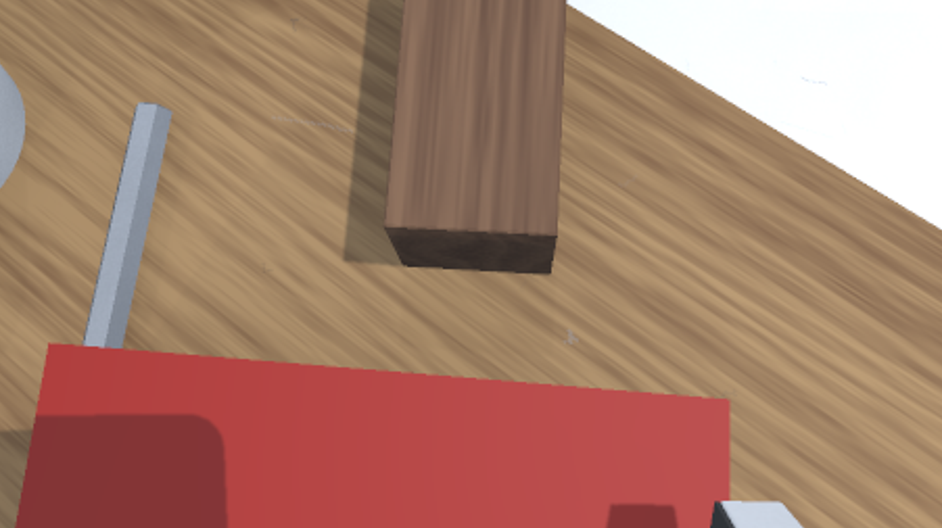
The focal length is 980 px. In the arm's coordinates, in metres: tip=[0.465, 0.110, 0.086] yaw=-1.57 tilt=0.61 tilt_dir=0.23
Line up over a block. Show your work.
Block: pixel (358, 474)
Spot straight below the gripper: (381, 517)
Error right in the picture: about -0.004 m
Error up in the picture: about 0.007 m
Picture right, in the arm's axes = (cos(yaw), sin(yaw)) = (cos(-1.57), sin(-1.57)) = (0.001, -1.000)
Picture up, in the arm's axes = (-sin(yaw), cos(yaw)) = (1.000, 0.001)
Move = error right * picture right + error up * picture up = -0.004 * (0.001, -1.000) + 0.007 * (1.000, 0.001) = (0.007, 0.004) m
Goal = tip + move = (0.465, 0.110) + (0.007, 0.004) = (0.472, 0.114) m
Distance to move = sqrt(0.007^2 + 0.004^2) = 0.008 m
Lined up to begin with (within 0.02 m)? 0.008 < 0.02, so yes
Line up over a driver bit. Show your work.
Driver bit: pixel (128, 226)
Spot straight below the gripper: (381, 517)
Error right in the picture: about -0.064 m
Error up in the picture: about 0.060 m
Picture right, in the arm's axes = (cos(yaw), sin(yaw)) = (cos(-1.57), sin(-1.57)) = (0.001, -1.000)
Picture up, in the arm's axes = (-sin(yaw), cos(yaw)) = (1.000, 0.001)
Move = error right * picture right + error up * picture up = -0.064 * (0.001, -1.000) + 0.060 * (1.000, 0.001) = (0.060, 0.064) m
Goal = tip + move = (0.465, 0.110) + (0.060, 0.064) = (0.525, 0.174) m
Distance to move = sqrt(0.060^2 + 0.064^2) = 0.088 m
Lined up to begin with (within 0.02 m)? 0.088 >= 0.02, so no
